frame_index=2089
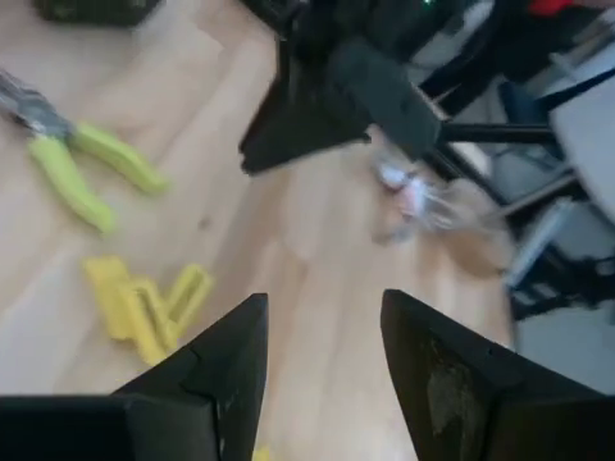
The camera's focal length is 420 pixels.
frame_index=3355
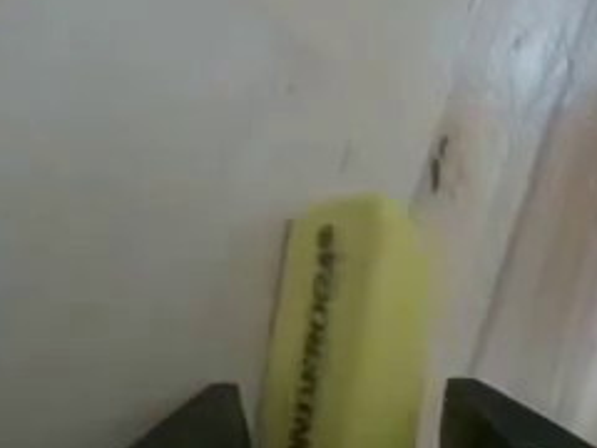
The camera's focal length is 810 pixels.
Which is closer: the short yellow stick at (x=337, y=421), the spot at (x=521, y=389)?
the short yellow stick at (x=337, y=421)

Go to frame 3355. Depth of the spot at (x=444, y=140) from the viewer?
about 5.6 inches

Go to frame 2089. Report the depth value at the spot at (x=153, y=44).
about 15.1 inches

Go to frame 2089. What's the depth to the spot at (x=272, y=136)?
about 9.6 inches

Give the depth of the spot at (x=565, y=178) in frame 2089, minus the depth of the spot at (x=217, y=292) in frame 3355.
16.9 inches

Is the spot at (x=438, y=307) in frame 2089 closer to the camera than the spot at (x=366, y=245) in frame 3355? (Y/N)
N

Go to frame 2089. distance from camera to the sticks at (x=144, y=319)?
about 9.5 inches

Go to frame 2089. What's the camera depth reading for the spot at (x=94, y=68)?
about 12.9 inches

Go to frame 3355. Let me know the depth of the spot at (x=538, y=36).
about 6.4 inches

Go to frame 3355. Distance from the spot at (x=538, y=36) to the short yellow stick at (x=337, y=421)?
about 3.8 inches

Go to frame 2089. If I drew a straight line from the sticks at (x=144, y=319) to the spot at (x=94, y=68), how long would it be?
about 8.5 inches

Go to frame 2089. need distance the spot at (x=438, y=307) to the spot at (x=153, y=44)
about 16.0 inches

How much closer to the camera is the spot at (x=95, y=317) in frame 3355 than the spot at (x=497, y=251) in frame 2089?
18.4 inches

